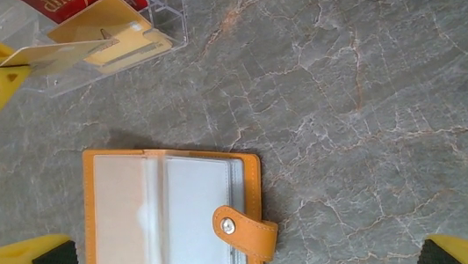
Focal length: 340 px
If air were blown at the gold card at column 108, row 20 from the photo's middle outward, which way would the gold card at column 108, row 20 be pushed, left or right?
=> left
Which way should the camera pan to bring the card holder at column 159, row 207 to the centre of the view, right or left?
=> left
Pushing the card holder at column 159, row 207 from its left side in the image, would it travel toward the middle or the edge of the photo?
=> the middle
